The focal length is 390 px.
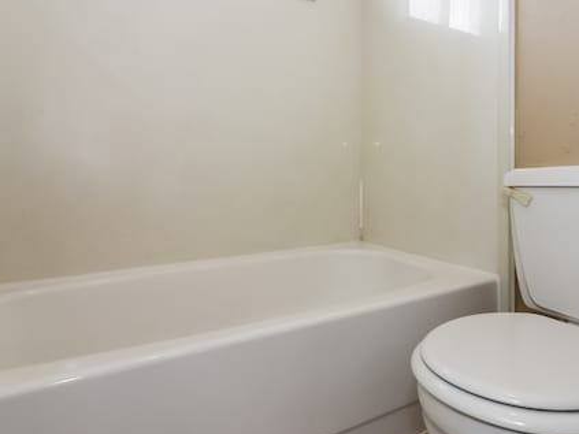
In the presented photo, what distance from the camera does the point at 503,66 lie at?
1134 millimetres

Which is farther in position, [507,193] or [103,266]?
[103,266]

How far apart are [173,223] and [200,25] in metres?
0.72

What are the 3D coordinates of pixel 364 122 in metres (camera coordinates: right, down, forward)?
(0.35, -0.44, 1.77)

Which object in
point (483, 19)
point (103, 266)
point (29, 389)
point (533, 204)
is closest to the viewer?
point (29, 389)

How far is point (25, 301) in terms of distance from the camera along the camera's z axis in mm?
1219

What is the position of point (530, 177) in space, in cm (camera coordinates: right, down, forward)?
(63, -10, 97)

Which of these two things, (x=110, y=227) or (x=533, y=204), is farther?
(x=110, y=227)

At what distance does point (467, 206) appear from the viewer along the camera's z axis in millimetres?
1293

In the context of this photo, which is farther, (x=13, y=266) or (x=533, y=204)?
(x=13, y=266)

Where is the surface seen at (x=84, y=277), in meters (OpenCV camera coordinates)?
(-0.65, 0.19, 1.35)

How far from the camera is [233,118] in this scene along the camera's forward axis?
4.99 ft

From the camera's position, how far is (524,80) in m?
1.10

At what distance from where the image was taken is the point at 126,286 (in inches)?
52.7

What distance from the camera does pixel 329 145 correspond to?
1.72 meters

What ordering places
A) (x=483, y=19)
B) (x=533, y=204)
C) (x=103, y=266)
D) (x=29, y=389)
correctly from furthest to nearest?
(x=103, y=266)
(x=483, y=19)
(x=533, y=204)
(x=29, y=389)

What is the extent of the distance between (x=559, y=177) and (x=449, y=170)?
462mm

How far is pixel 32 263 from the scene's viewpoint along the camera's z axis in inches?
51.4

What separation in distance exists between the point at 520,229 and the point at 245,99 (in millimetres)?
1068

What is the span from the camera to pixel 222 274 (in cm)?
147

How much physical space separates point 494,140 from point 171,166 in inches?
43.2

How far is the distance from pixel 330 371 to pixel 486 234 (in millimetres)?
686

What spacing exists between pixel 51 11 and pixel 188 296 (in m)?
0.99
